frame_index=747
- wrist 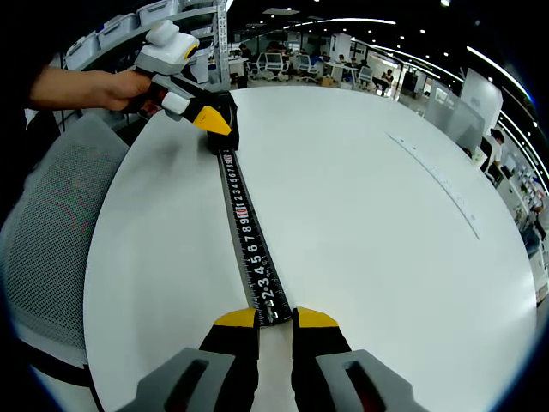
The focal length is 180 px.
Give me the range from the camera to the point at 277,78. 361.9 centimeters
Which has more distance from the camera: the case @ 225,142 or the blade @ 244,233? the case
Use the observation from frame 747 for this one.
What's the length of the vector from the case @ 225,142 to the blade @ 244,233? 14.9 centimeters
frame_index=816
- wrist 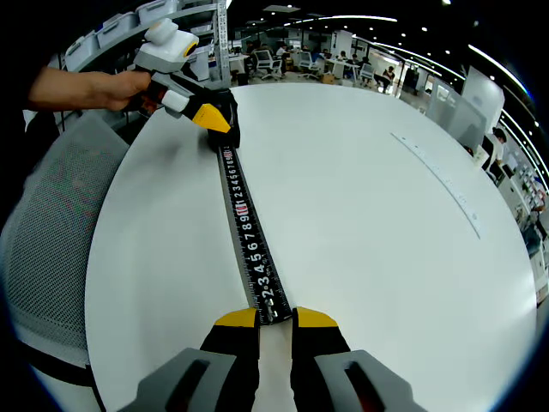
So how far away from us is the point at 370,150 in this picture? 26.0 centimeters
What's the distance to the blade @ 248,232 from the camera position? 15.3 centimeters
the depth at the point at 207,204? 18.5 centimeters
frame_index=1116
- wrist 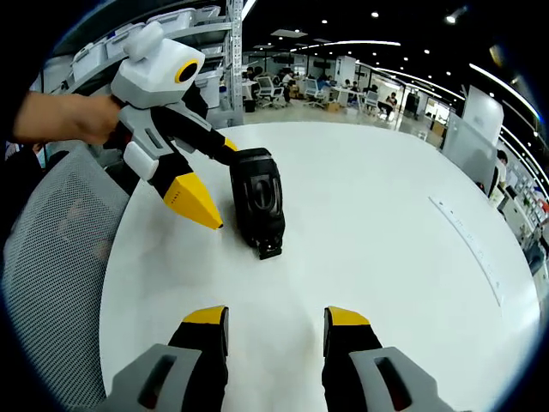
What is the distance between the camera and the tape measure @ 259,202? 16.3 centimeters
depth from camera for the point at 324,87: 387.3 centimeters
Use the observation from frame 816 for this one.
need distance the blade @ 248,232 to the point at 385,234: 13.8 centimeters
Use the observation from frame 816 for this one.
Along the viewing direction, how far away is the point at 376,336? 11.0 centimeters
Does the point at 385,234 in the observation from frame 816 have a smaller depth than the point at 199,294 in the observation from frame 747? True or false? false
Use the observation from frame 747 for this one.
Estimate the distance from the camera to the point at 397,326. 11.2 centimeters
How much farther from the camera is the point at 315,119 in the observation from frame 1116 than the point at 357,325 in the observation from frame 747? 311.3 centimeters
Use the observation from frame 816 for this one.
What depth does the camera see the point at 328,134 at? 27.9 centimeters
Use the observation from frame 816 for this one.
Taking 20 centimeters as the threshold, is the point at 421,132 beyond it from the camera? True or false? true
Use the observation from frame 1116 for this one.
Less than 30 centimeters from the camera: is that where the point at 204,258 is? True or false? true
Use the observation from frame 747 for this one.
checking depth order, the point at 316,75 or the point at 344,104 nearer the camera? the point at 344,104
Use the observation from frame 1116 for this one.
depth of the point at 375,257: 18.8 centimeters
